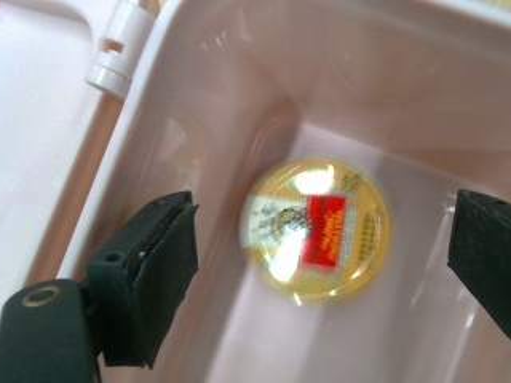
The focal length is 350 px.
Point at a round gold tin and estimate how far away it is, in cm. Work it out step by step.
Position in the image: (313, 219)
Edge pixels: (272, 173), (363, 283)
Apparent span = √((363 − 272)² + (283 − 173)²) = 143 px
True span ≈ 6.9 cm
Distance from the camera = focal length × true span ÷ apparent span = 350 × 6.9 ÷ 143 = 16.9 cm
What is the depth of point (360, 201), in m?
0.17
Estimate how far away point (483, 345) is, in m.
0.18
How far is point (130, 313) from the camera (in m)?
0.06
